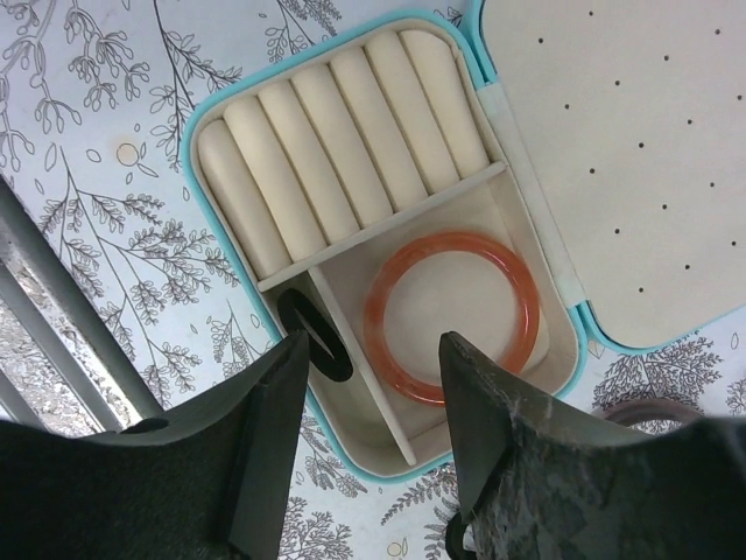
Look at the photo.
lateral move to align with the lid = Right 92 millimeters.
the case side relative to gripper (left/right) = Right.
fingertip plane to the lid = 81 millimeters.
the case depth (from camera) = 172 millimeters.
